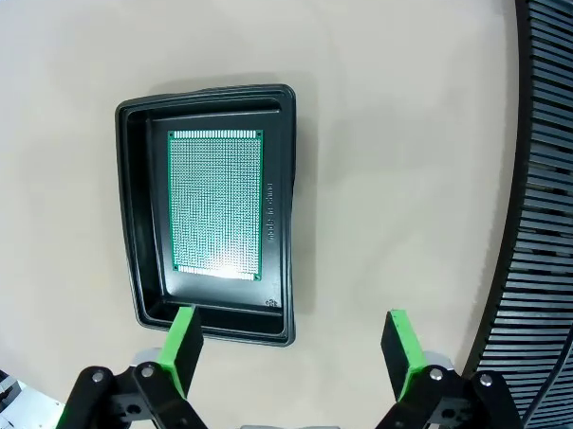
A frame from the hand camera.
Depth reading at the spot at pixel <314, 289>? A rough figure will do. Answer: approx. 267 mm
Which is at a greater distance from the camera, the spot at pixel <83, 264> or the spot at pixel <159, 172>? Answer: the spot at pixel <83, 264>
Do you think the spot at pixel <167, 419> or the spot at pixel <164, 258> is closer to the camera? Answer: the spot at pixel <167, 419>
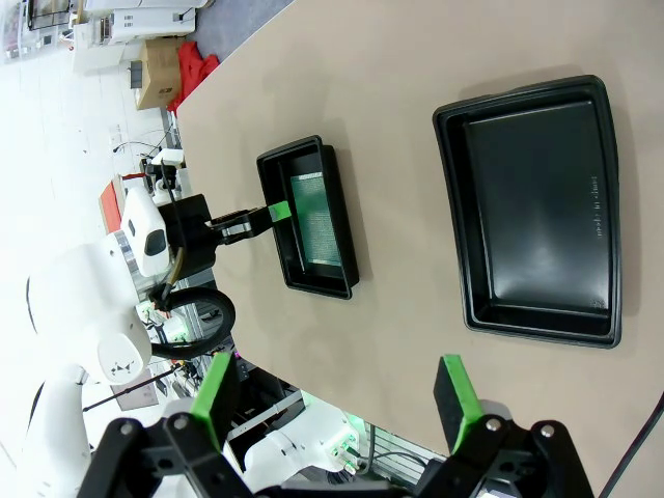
Depth reading at the spot at pixel <356, 176>? A rough figure will do. Answer: approx. 401 mm
Which is at a greater distance from the camera, the spot at pixel <136, 147> or the spot at pixel <250, 174>? Answer: the spot at pixel <136, 147>
Do you think the spot at pixel <476, 94> or the spot at pixel <240, 193> is closer to the camera? Answer: the spot at pixel <476, 94>
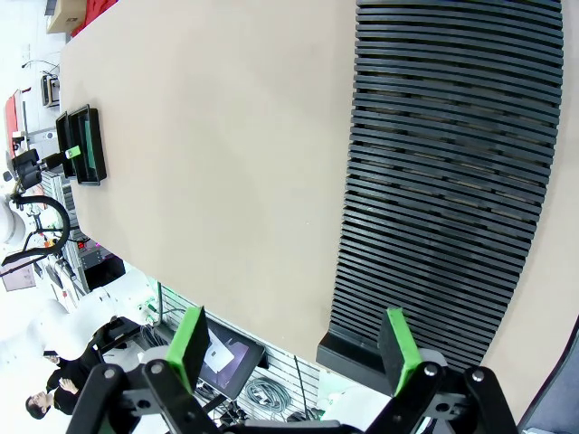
Depth reading at the spot at pixel <80, 26>? A rough figure will do. Answer: approx. 2190 mm
Which is at a greater distance from the camera, the spot at pixel <169, 213> or the spot at pixel <294, 216>? Answer: the spot at pixel <169, 213>
Do you think the spot at pixel <279, 396> or the spot at pixel <505, 385> is closer to the camera? Answer: the spot at pixel <505, 385>
